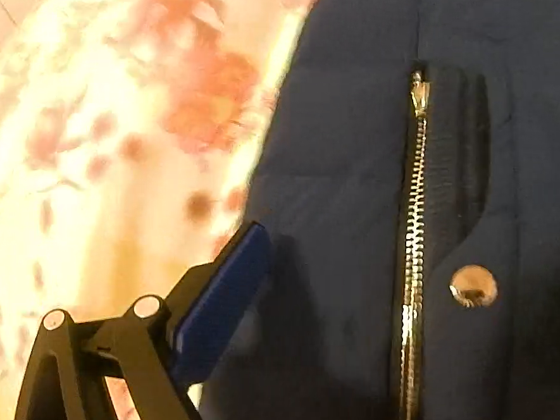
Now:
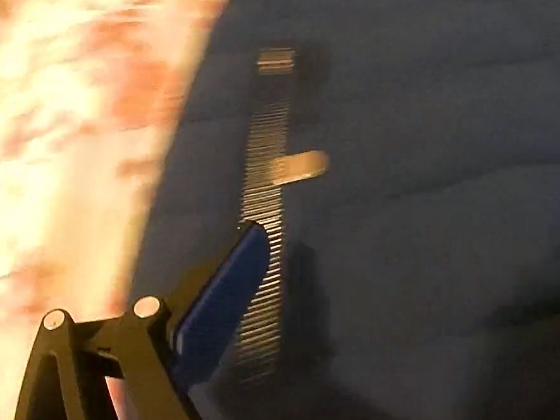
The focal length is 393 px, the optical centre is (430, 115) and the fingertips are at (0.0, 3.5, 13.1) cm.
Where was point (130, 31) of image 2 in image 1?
[201, 13]
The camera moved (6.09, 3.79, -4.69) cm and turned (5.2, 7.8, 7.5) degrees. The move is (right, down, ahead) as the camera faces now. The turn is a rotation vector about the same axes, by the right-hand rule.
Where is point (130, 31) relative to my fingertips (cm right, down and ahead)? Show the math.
Same point in image 1: (201, 13)
Lens distortion: too large to triangulate
Depth ≈ 22.5 cm
Right of the camera ≈ -22.5 cm
Down from the camera ≈ -6.3 cm
Offset = (right, down, depth) - fingertips = (-22.5, -6.3, 22.5) - (0.0, 3.5, 13.1) = (-22.5, -9.8, 9.4) cm
Is that point where the fingertips would close? no
